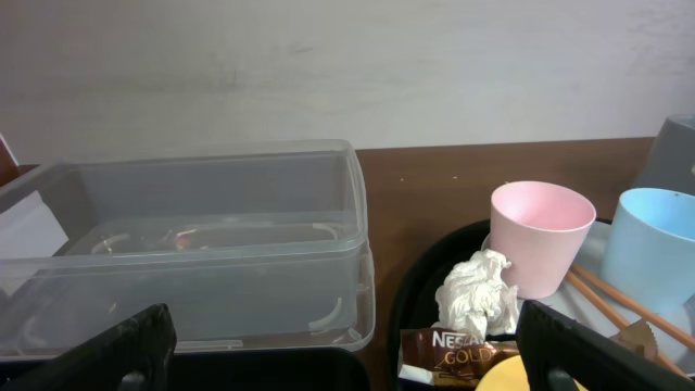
### If the two vertical halves of the frame changed places, would the blue cup at (647, 266) be found to the right of the centre line?
no

### When the blue cup at (647, 266) is dragged toward the photo's centre, which side of it leads, left or right?
left

